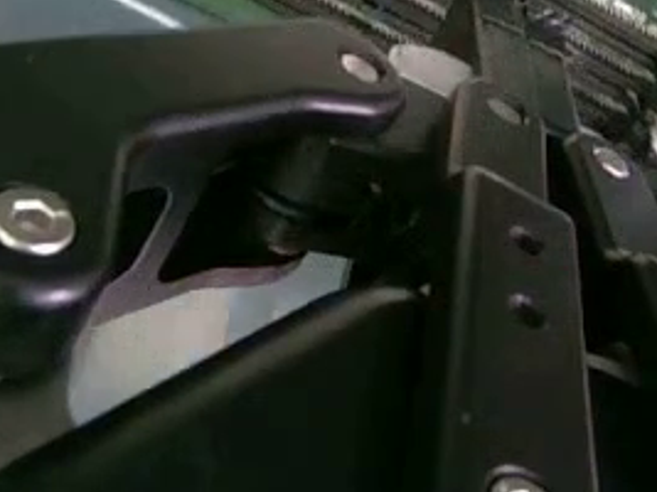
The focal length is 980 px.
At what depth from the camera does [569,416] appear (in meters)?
0.07

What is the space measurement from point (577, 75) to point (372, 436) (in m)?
0.15

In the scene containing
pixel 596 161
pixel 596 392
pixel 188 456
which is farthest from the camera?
pixel 596 161

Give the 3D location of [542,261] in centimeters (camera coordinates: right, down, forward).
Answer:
(2.0, 0.1, 9.0)

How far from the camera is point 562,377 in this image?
77 mm

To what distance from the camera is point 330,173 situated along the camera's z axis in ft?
0.35

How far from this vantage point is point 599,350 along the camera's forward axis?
0.10 meters

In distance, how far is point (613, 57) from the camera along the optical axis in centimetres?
20.7

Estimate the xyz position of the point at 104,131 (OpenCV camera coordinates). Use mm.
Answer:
(-19, -10, 86)

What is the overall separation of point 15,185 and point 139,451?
24mm

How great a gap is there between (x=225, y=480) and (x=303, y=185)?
0.151ft

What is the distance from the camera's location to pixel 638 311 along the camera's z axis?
0.10 meters

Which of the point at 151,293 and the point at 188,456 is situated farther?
the point at 151,293

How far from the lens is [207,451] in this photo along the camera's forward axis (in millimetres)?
68

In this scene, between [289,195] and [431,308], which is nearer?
[431,308]

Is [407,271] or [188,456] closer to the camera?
[188,456]

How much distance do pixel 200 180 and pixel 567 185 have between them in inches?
1.75

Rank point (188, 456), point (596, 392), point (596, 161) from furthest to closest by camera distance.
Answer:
point (596, 161) > point (596, 392) > point (188, 456)

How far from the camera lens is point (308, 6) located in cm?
20.8

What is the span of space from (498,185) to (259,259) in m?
0.03

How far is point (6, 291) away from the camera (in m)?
0.07

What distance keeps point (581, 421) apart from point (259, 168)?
1.88 inches

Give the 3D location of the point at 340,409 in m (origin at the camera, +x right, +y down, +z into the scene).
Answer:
(0.001, 0.012, 0.076)
